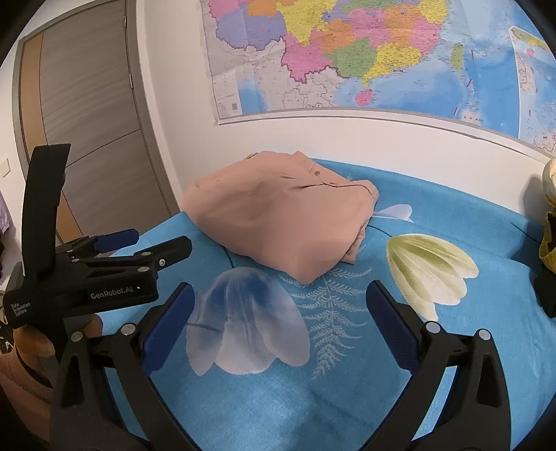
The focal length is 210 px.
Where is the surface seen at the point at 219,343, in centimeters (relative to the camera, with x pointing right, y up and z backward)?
(-6.0, -11.7, -18.1)

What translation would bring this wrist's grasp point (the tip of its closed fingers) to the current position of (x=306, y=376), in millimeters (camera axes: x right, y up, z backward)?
(20, -90, -15)

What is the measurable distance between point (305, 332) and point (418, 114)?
34.5 cm

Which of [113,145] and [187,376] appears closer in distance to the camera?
[187,376]

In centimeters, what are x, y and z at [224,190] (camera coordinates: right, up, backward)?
(-10.5, 6.5, -39.1)

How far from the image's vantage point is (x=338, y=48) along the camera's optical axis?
27.5 cm

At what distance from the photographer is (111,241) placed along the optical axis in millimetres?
178

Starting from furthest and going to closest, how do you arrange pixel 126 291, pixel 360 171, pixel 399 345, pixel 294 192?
pixel 360 171 > pixel 294 192 > pixel 126 291 > pixel 399 345

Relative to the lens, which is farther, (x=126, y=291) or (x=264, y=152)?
(x=264, y=152)

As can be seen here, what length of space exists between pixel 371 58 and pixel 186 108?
796 millimetres

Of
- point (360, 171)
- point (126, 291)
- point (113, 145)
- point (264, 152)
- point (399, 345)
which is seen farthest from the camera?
point (113, 145)

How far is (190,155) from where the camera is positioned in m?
0.96

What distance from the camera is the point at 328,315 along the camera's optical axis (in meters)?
0.19

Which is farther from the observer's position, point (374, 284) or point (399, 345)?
point (374, 284)

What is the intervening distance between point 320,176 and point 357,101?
17.2 centimetres

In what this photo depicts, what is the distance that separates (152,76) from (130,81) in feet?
0.48

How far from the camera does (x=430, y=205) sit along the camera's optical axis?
0.29 metres

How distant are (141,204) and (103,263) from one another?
128.0 centimetres

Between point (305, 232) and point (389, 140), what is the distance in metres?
0.24

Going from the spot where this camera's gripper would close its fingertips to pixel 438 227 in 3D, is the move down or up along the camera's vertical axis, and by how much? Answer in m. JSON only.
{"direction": "up", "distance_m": 0.033}

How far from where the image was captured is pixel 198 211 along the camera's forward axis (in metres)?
0.35

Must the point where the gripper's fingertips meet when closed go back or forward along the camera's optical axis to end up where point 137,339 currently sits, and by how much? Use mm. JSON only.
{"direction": "back", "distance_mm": 70}

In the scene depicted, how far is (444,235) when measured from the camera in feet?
0.81

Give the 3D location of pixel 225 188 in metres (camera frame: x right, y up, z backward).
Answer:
(-0.106, 0.070, -0.398)

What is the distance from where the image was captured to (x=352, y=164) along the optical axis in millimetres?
396

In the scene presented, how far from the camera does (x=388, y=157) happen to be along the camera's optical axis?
335 mm

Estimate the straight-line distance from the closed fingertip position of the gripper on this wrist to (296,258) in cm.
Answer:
10.1
